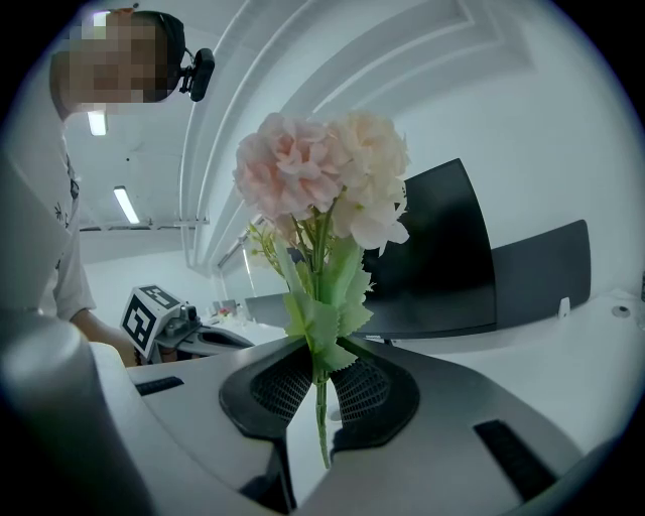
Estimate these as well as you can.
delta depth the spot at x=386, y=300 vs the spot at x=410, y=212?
0.068 metres
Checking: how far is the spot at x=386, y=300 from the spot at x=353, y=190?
0.342 metres
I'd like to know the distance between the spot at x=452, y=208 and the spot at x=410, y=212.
0.084 metres
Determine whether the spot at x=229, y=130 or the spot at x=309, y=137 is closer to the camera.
The spot at x=309, y=137
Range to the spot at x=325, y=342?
0.087 metres
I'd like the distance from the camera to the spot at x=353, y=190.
0.079 metres
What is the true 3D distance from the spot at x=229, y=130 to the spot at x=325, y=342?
1.161 metres
